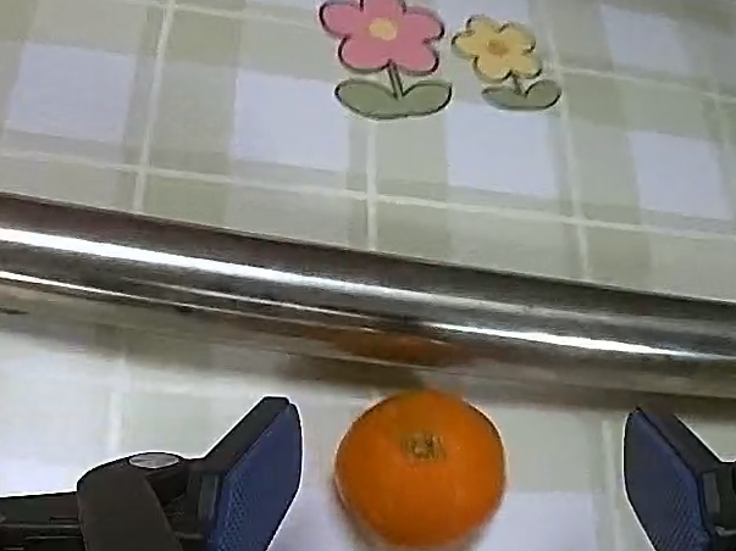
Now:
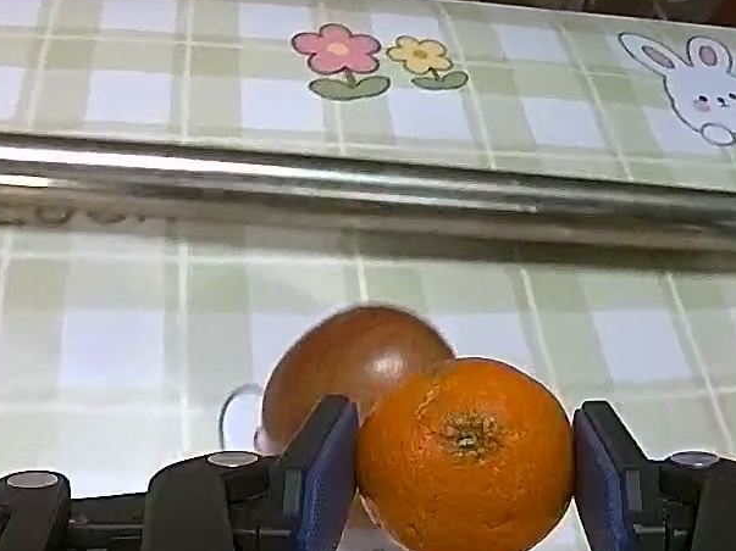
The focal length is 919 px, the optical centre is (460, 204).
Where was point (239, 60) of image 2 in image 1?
[239, 39]
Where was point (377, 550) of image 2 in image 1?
out of view
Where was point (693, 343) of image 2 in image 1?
out of view
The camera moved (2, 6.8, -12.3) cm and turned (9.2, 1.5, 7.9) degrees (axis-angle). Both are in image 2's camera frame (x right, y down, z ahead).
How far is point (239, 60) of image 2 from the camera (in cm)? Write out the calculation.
Match in image 1: (239, 39)
Lens distortion: too large to triangulate
Estimated depth ≈ 40.2 cm
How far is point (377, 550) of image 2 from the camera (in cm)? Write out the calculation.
Match in image 1: out of view, so can't triangulate
Estimated depth ≈ 27.1 cm
